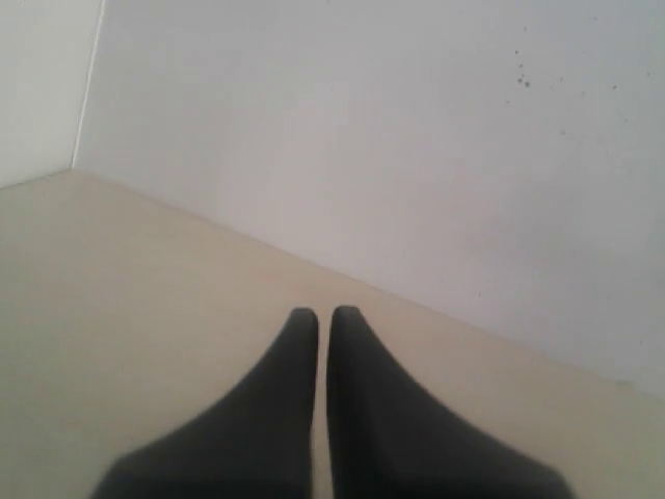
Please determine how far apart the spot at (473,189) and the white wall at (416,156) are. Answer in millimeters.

84 mm

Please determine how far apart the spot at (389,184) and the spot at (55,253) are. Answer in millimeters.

394 mm

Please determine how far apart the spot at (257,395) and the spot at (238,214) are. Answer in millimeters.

645 mm

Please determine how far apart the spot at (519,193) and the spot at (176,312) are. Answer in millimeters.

431 mm

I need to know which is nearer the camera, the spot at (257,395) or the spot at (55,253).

The spot at (257,395)

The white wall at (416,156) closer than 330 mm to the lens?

No

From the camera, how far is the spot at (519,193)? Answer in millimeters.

644 mm

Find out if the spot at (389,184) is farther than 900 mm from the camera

No

